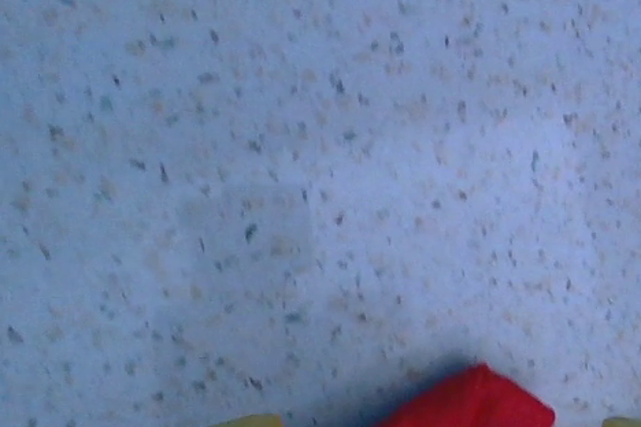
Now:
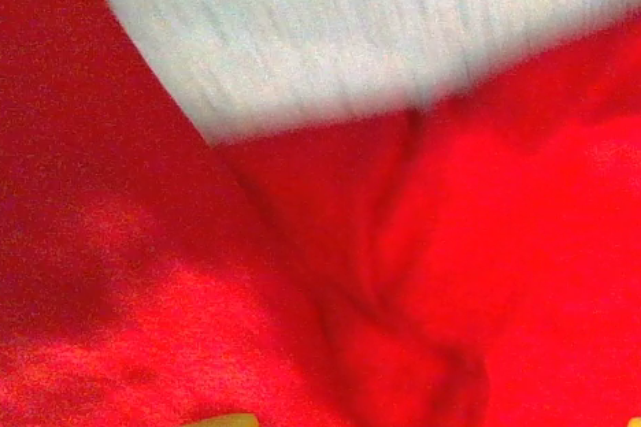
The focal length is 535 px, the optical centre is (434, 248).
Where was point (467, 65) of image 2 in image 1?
out of view
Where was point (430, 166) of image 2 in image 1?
out of view
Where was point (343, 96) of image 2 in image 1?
out of view
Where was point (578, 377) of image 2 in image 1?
out of view
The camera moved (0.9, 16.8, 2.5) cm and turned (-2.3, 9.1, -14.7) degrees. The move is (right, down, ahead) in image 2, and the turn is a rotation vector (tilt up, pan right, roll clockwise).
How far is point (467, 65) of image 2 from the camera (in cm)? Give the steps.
In image 1: out of view, so can't triangulate
Estimated depth ≈ 17.2 cm
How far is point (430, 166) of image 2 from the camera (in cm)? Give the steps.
In image 1: out of view, so can't triangulate
Estimated depth ≈ 16.1 cm
